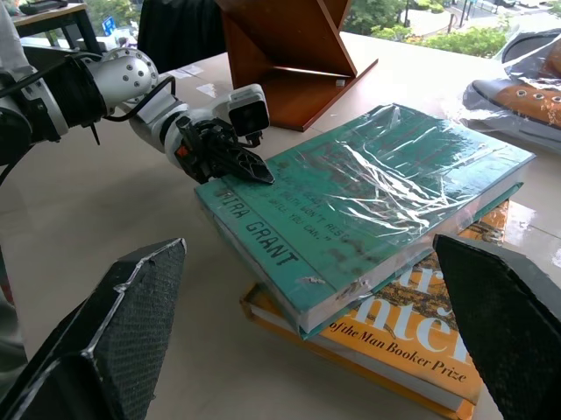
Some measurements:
**Question:** I'd like to know the distance between the spot at pixel column 308, row 153 and the spot at pixel column 507, row 227. (Unit: millimetres) Format: JSON
**Answer:** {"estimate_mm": 189}

**Question:** What depth would a depth sensor at the camera report for the spot at pixel column 430, row 385, in millimetres? Format: JSON
**Answer:** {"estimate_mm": 188}

**Question:** Say which is more distant from the camera: the spot at pixel column 231, row 134 or the spot at pixel column 474, row 296. Format: JSON
**Answer:** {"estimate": "spot at pixel column 231, row 134"}

**Question:** Compute the norm of the vector from the spot at pixel column 474, row 296 to the spot at pixel column 442, row 219. (Unit: millimetres) Format: JSON
**Answer:** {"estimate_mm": 168}

**Question:** is the spot at pixel column 507, row 227 behind the spot at pixel column 442, row 219 depth-wise
Format: JSON
**Answer:** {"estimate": true}

**Question:** What distance separates the spot at pixel column 430, row 385 from the spot at pixel column 347, row 60, in millimetres? Format: JSON
**Answer:** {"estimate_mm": 493}

**Question:** Which lies at the greater depth: the spot at pixel column 308, row 153 or the spot at pixel column 347, row 60? Format: JSON
**Answer:** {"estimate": "spot at pixel column 347, row 60"}

